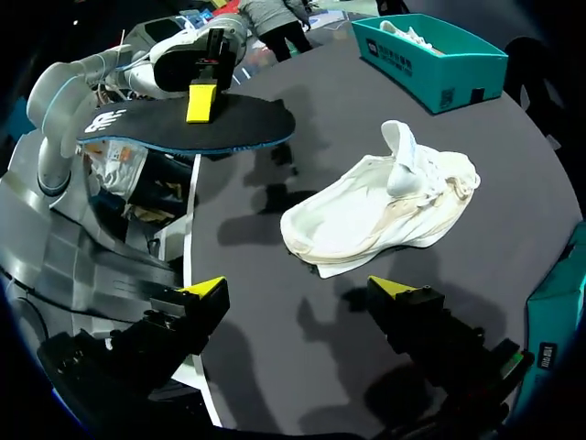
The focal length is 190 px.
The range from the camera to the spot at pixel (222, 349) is 0.278 m.
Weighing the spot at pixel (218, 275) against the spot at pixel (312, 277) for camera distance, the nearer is the spot at pixel (312, 277).
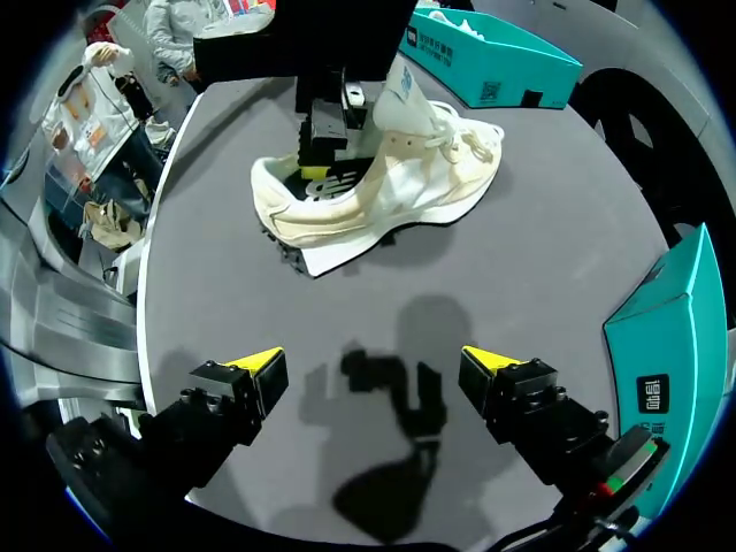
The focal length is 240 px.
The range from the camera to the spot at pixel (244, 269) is 0.260 m.
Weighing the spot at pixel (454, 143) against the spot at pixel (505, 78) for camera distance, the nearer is the spot at pixel (454, 143).
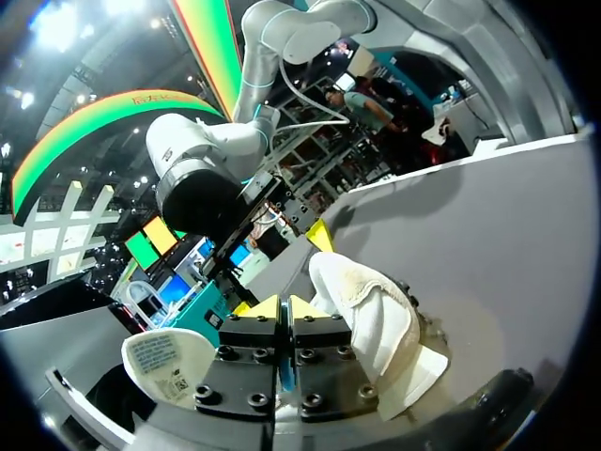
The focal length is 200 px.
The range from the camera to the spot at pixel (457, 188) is 0.228 m.
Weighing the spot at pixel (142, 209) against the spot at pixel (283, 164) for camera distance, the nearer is the spot at pixel (283, 164).
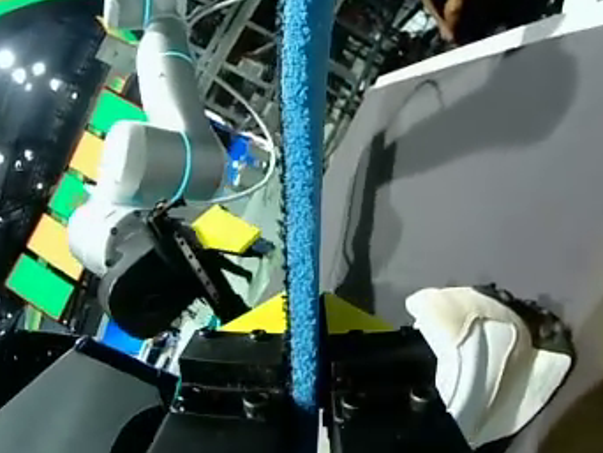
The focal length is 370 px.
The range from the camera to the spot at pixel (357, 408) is 0.071 m.
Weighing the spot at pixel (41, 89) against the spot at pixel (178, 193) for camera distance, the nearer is the spot at pixel (178, 193).
